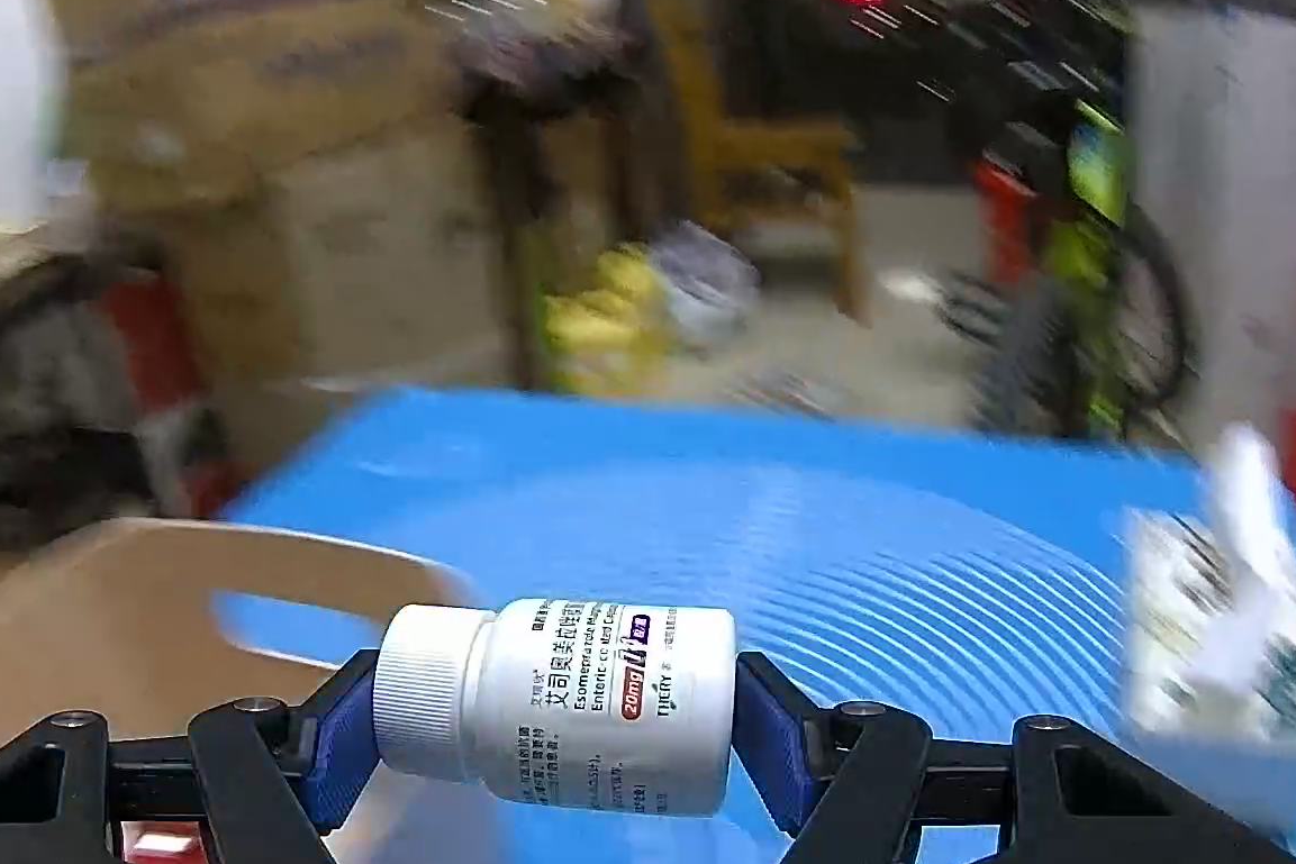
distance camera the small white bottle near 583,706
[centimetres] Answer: 11.6 centimetres
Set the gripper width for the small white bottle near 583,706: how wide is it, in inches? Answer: 1.2 inches
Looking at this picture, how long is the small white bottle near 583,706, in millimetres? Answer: 53 millimetres
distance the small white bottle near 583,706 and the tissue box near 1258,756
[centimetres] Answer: 26.4 centimetres
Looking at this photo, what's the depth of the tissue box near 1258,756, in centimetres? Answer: 20.6 centimetres
